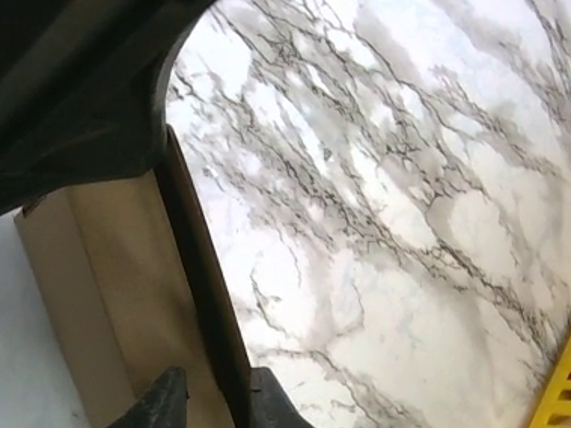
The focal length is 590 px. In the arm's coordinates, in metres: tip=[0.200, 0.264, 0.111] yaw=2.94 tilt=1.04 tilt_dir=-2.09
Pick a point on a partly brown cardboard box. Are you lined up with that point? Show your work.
Partly brown cardboard box: pixel (136, 311)
Going straight down, the gripper lands at: (193, 369)
Offset right in the image ≈ -0.015 m
Offset up in the image ≈ 0.015 m
Image right, in the arm's axes = (cos(yaw), sin(yaw)) = (cos(2.94), sin(2.94)) = (-0.980, 0.200)
Image up, in the arm's axes = (-sin(yaw), cos(yaw)) = (-0.200, -0.980)
Move = offset right × image right + offset up × image up = -0.015 × (-0.980, 0.200) + 0.015 × (-0.200, -0.980) = (0.012, -0.018) m
New position = tip + move = (0.200, 0.264) + (0.012, -0.018) = (0.212, 0.246) m
Length of the move = √(0.012² + (-0.018)²) = 0.022 m
Lined up (within 0.02 m)? 0.022 ≥ 0.02, so no
